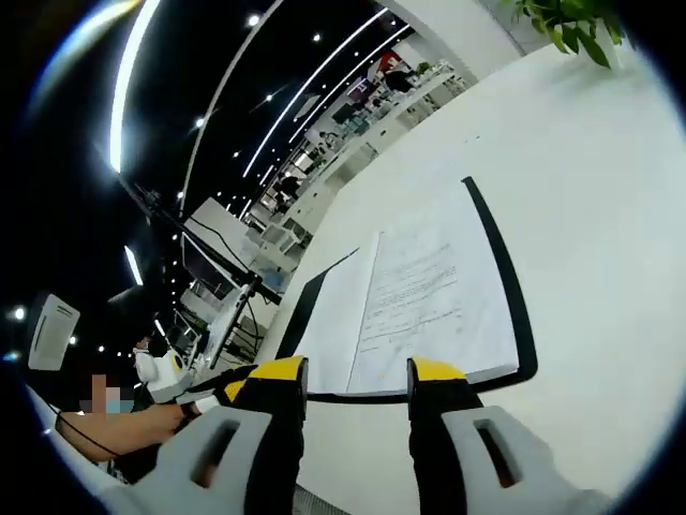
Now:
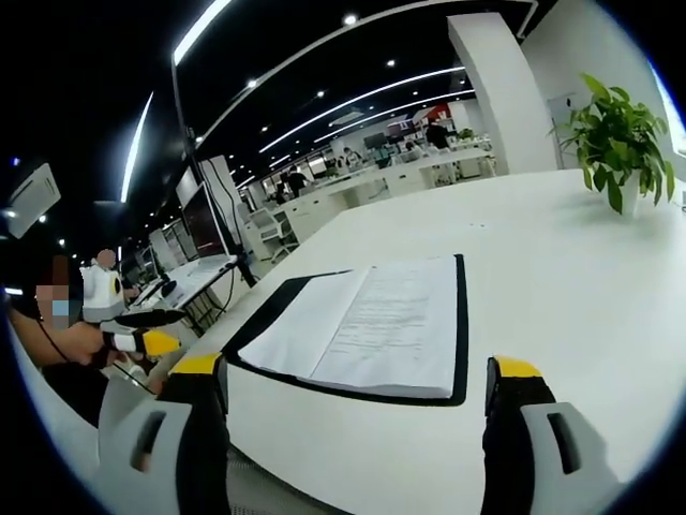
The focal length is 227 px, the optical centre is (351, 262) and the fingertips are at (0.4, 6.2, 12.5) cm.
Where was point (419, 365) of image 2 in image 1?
[466, 338]
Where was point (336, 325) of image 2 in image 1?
[359, 317]
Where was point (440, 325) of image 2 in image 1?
[475, 274]
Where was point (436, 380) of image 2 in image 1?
[494, 356]
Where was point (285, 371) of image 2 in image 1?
[322, 390]
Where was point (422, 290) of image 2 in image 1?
[441, 236]
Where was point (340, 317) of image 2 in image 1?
[362, 305]
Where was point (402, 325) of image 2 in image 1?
[431, 290]
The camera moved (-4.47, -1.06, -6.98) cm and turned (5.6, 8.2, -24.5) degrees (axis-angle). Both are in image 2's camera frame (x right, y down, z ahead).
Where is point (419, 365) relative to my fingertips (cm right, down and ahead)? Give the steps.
Same point in image 1: (466, 338)
Lens distortion: large, but it has little effect on this depth
With the camera's turn undone = (466, 338) rotated by (-5.6, -8.2, 24.5) degrees = (388, 393)
Parallax in x = 388 − 419 = -31 px
Pixels from centre = 388 − 351 = 37 px
Depth = (focal length × move right − pixels from centre × move ahead) ÷ parallax = (227 × (-4.47) − 37 × (-6.98)) ÷ (-31) = (-1014.69 − (-258.26)) ÷ (-31) = -756.43 ÷ (-31) = 24.4 cm
Right of the camera ≈ 8.1 cm
Down from the camera ≈ 12.4 cm
From the fingertips = (right, down, depth) − fingertips = (8.1, 12.4, 24.4) − (0.4, 6.2, 12.5) = (7.7, 6.2, 11.9) cm
Between the fingers? no
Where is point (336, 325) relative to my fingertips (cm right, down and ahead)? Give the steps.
Same point in image 1: (359, 317)
Lens distortion: small
With the camera's turn undone = (359, 317) rotated by (-5.6, -8.2, 24.5) degrees = (298, 333)
Parallax in x = 298 − 336 = -38 px
Pixels from centre = 298 − 351 = -53 px
Depth = (focal length × move right − pixels from centre × move ahead) ÷ parallax = (227 × (-4.47) − (-53) × (-6.98)) ÷ (-38) = (-1014.69 − 369.94) ÷ (-38) = -1384.63 ÷ (-38) = 36.4 cm
Right of the camera ≈ -2.6 cm
Down from the camera ≈ 10.4 cm
From the fingertips = (right, down, depth) − fingertips = (-2.6, 10.4, 36.4) − (0.4, 6.2, 12.5) = (-3.0, 4.2, 23.9) cm
Between the fingers? no
